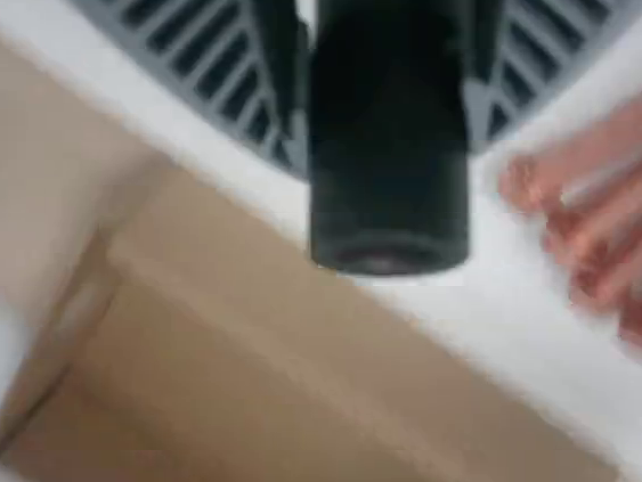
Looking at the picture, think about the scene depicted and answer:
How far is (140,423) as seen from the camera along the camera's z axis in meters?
0.288

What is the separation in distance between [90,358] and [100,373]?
1.2 cm

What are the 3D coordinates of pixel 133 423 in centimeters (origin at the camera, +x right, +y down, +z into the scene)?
(-10.3, 10.0, 28.7)

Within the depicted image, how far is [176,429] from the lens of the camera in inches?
11.34

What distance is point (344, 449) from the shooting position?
280 millimetres

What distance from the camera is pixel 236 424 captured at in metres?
0.289

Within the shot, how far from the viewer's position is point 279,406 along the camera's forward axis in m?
0.290

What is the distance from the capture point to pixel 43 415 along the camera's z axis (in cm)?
27.6

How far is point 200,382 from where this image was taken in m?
0.299

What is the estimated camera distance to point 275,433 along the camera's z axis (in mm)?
286

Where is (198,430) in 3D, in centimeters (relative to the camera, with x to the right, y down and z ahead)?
(-6.7, 10.5, 28.8)
